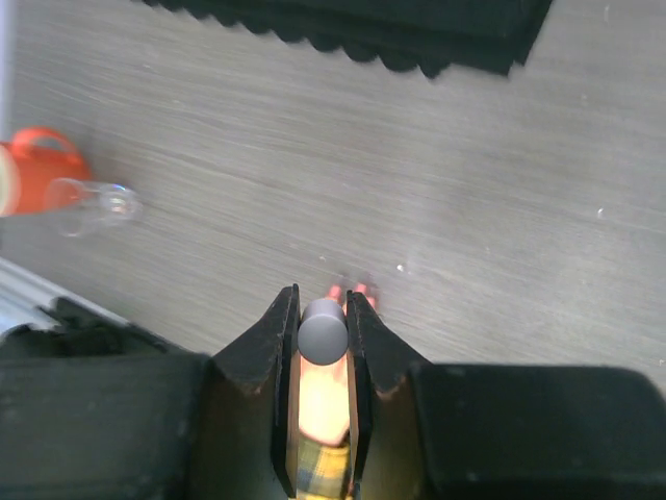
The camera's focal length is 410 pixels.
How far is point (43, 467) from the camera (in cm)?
2.9
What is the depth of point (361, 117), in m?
0.38
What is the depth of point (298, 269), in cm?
43.0
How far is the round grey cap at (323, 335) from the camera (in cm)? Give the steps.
True size ≈ 1.9 cm
Edge pixels: (323, 299), (323, 365)
Size in the image = 365 - 299 = 66 px
Distance from the camera = focal length * true size / size in the image = 410 * 1.9 / 66 = 11.8 cm
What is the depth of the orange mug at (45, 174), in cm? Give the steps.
True size ≈ 9.5 cm
Edge pixels: (45, 128), (45, 210)
Size in the image = 210 - 128 = 82 px
Distance from the camera = focal length * true size / size in the image = 410 * 9.5 / 82 = 47.5 cm
